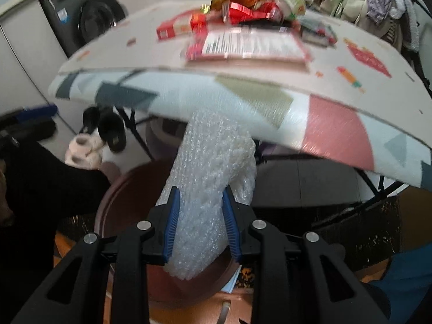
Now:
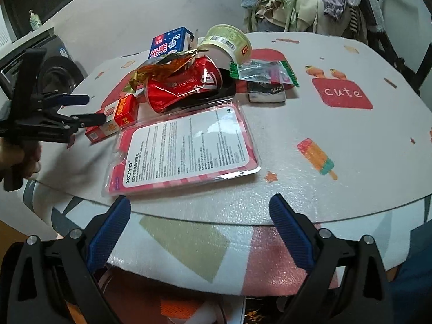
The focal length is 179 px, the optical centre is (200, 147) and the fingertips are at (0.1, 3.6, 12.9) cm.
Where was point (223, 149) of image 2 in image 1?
[286, 49]
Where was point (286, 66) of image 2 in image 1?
[330, 28]
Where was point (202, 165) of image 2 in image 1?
[271, 52]
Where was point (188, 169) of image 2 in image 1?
[262, 52]
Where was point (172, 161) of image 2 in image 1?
[247, 47]
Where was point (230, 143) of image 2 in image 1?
[291, 47]
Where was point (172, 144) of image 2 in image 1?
[246, 40]
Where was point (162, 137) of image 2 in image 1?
[237, 36]
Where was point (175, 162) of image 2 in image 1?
[250, 47]
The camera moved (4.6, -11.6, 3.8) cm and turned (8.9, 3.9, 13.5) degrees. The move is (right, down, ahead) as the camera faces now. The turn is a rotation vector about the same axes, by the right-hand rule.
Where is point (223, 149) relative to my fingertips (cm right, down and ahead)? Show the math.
Match in image 1: (286, 49)
Lens distortion: too large to triangulate
Depth by eye ≈ 16.8 cm
Right of the camera = (x - centre x) · depth / focal length = (223 - 200) · 16.8 / 179 = 2.2 cm
Down from the camera = (y - centre y) · depth / focal length = (149 - 147) · 16.8 / 179 = 0.2 cm
From the fingertips = (right, down, depth) - fingertips = (2.2, 0.2, 16.8) - (0.1, 3.6, 12.9) = (2.1, -3.4, 3.9) cm
Would closing now pinch that exact spot? no
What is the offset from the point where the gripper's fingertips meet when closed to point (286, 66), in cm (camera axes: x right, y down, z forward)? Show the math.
Match in image 1: (330, 28)
Lens distortion: too large to triangulate
Depth by eye ≈ 22.1 cm
Right of the camera ≈ 12.7 cm
Down from the camera ≈ -11.9 cm
From the fingertips = (right, down, depth) - fingertips = (12.7, -11.9, 22.1) - (0.1, 3.6, 12.9) = (12.6, -15.5, 9.2) cm
Would closing now pinch that exact spot? no
